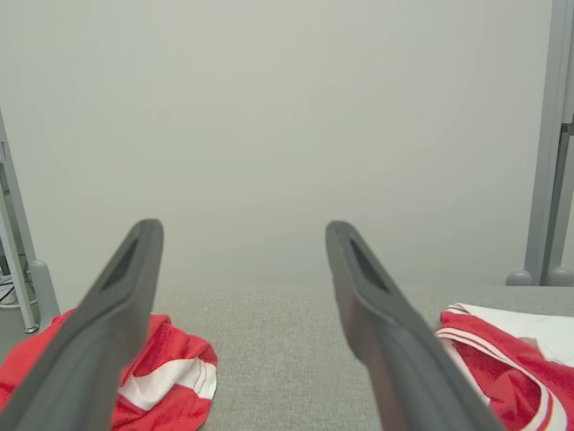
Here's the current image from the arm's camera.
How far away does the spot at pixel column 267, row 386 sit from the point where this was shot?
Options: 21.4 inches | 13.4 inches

13.4 inches

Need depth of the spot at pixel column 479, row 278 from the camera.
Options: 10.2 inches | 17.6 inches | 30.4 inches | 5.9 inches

30.4 inches

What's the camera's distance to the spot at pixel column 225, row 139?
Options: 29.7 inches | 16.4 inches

29.7 inches

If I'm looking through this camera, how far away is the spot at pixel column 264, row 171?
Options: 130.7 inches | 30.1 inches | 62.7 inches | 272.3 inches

30.1 inches

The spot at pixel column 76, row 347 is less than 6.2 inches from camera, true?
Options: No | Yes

Yes

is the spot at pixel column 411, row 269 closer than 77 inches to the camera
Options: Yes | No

Yes

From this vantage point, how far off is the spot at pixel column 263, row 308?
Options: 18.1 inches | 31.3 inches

18.1 inches

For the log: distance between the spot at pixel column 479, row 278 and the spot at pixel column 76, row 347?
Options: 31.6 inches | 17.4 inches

31.6 inches

